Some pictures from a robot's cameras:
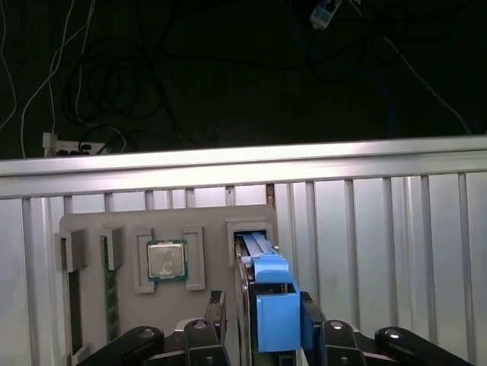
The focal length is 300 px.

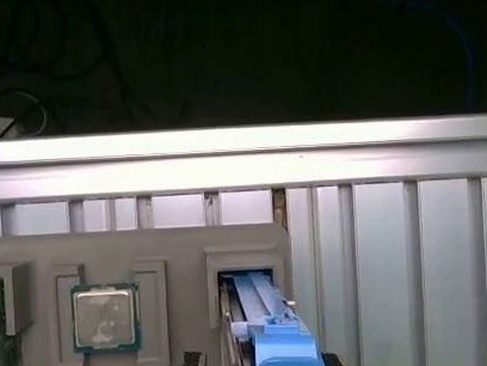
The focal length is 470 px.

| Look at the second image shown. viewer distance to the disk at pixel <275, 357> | 12.3 centimeters |
